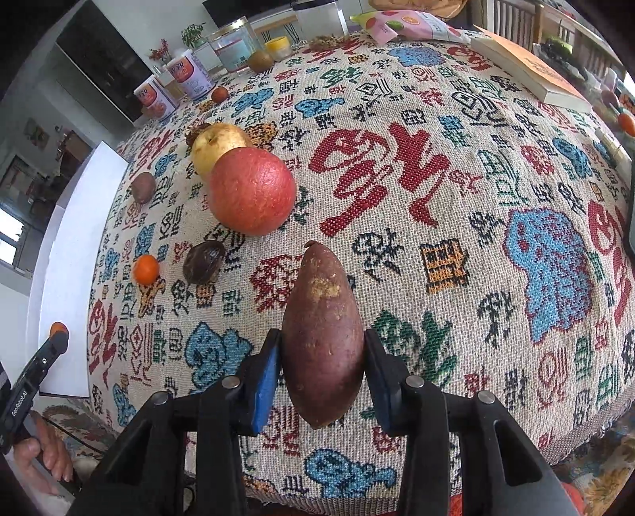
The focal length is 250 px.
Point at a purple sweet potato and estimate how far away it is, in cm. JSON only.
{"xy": [322, 330], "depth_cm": 9.6}
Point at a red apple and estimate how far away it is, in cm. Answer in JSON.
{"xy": [252, 185], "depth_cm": 14.1}
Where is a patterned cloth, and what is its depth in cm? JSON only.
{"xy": [468, 205], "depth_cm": 15.1}
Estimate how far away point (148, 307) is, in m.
0.211
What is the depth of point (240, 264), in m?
0.191
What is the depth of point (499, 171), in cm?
15.2
